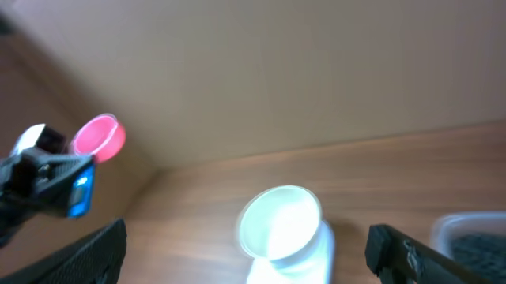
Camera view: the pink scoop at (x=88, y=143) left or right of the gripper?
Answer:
Left
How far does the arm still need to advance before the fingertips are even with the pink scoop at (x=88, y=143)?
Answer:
About 284 millimeters
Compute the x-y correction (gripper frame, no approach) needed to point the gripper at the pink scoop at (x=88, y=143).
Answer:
Left 253 millimeters, then down 95 millimeters
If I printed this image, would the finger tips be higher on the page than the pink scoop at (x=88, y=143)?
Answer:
No
